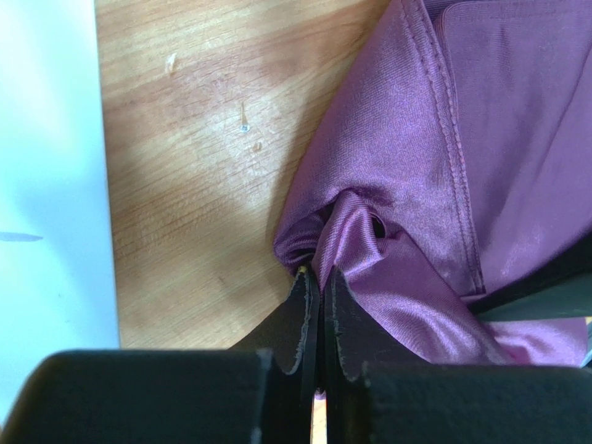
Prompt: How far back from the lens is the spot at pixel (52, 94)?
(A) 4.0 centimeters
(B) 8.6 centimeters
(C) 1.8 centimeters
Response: B

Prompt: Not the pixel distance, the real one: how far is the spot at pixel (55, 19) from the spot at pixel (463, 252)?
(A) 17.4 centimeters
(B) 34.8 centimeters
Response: A

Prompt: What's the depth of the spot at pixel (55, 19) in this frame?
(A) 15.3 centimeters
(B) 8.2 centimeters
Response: B

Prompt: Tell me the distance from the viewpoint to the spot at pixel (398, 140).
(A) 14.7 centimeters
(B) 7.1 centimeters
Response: A

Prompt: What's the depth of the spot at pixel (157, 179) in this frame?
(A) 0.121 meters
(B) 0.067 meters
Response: A

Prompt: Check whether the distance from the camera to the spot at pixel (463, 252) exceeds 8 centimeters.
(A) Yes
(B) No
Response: A

